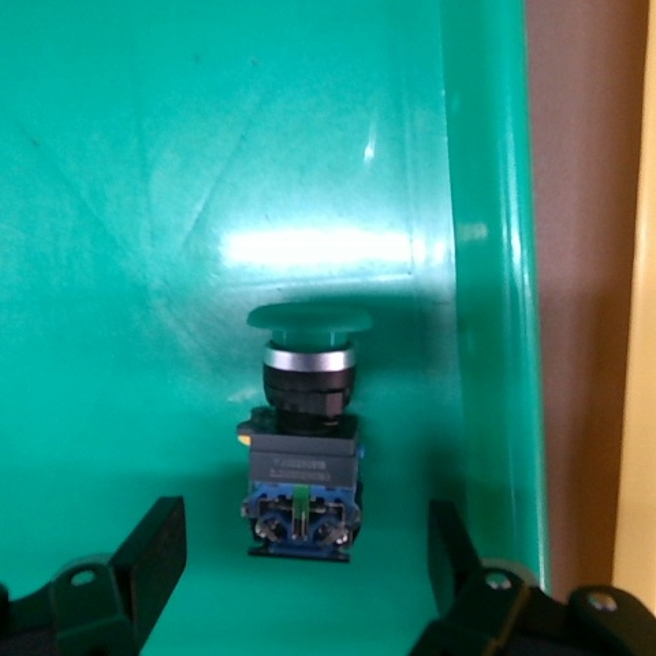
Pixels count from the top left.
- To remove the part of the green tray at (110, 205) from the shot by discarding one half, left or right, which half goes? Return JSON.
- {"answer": "left"}
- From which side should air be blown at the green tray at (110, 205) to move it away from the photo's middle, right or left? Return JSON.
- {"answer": "right"}
